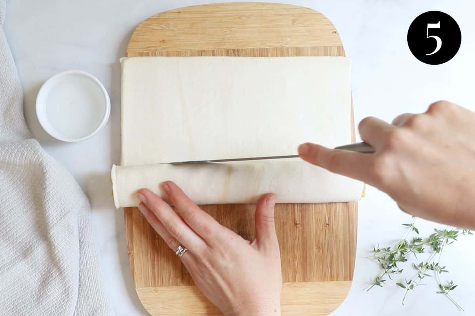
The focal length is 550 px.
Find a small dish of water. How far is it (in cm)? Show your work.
Position in the image: (73, 106)
Edges: (36, 111), (109, 100)
Size in the image = √((109 - 36)² + (111 - 100)²) = 74 px
Actual size ≈ 8.3 cm
Depth = focal length × actual size / size in the image = 550 × 8.3 / 74 = 61.7 cm
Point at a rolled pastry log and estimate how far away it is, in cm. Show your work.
Position in the image: (237, 183)
Edges: (113, 181), (362, 185)
Size in the image = √((362 - 113)² + (185 - 181)²) = 249 px
Actual size ≈ 26.6 cm
Depth = focal length × actual size / size in the image = 550 × 26.6 / 249 = 58.8 cm
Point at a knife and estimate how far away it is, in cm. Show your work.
Position in the image: (344, 147)
Edges: (170, 163), (371, 147)
Size in the image = √((371 - 170)² + (163 - 147)²) = 202 px
Actual size ≈ 17.2 cm
Depth = focal length × actual size / size in the image = 550 × 17.2 / 202 = 46.8 cm
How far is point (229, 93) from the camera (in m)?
0.614
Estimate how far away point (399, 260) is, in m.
0.631
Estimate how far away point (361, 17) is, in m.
0.651
